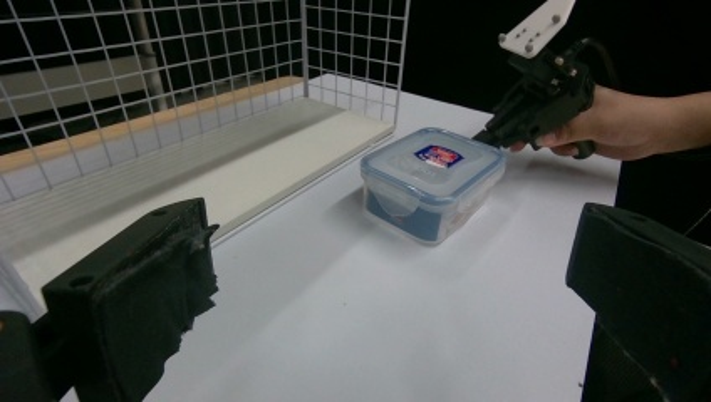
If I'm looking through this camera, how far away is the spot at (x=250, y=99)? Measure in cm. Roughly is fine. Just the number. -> 49
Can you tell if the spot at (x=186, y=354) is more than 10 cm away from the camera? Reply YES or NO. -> YES
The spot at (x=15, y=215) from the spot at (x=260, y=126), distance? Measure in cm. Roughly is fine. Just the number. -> 24
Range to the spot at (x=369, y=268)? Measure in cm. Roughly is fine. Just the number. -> 28
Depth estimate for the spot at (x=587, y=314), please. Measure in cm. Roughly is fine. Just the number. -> 25
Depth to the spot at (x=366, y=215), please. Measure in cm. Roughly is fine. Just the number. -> 33
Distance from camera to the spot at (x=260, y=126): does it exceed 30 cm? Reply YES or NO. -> YES
